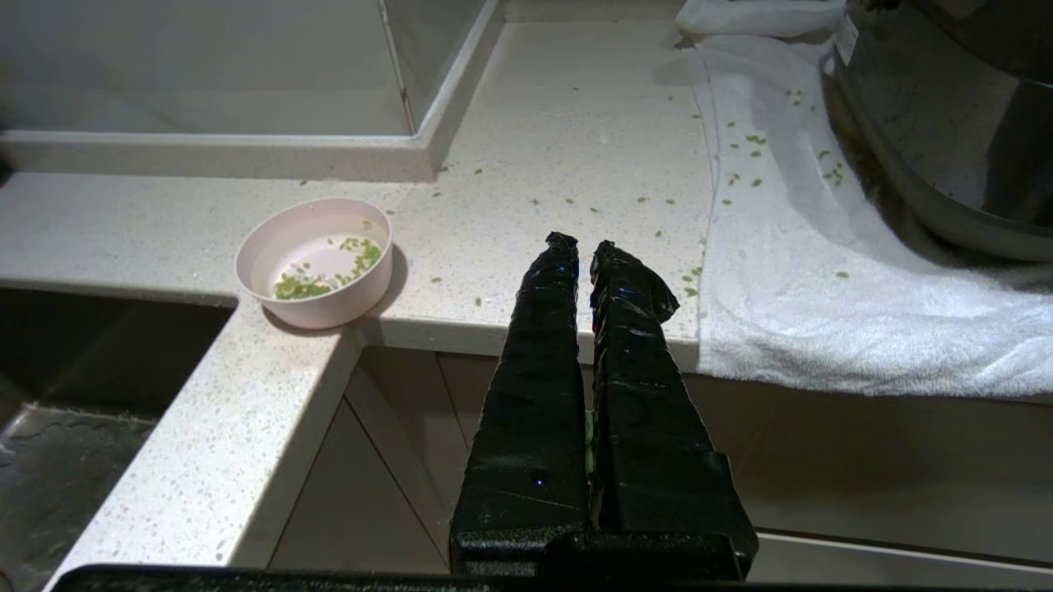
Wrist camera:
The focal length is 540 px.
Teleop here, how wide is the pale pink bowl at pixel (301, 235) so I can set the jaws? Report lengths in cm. Approximately 11.5 cm
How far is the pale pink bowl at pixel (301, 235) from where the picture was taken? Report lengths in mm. Approximately 433 mm
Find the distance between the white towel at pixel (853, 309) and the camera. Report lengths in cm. Approximately 38.0 cm
